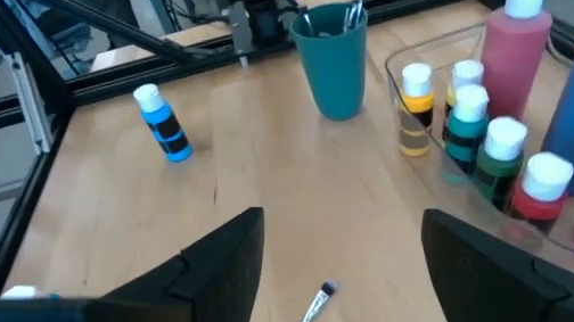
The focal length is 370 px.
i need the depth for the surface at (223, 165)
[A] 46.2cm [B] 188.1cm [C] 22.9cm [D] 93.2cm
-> [A]
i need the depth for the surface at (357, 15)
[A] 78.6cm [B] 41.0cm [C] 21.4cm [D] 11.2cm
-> [B]
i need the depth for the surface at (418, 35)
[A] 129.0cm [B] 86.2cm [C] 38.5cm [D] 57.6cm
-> [D]
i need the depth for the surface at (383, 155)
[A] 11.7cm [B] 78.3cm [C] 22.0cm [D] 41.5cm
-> [D]
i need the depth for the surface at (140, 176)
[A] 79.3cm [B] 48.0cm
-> [B]
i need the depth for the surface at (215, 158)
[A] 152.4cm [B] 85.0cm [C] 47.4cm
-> [C]
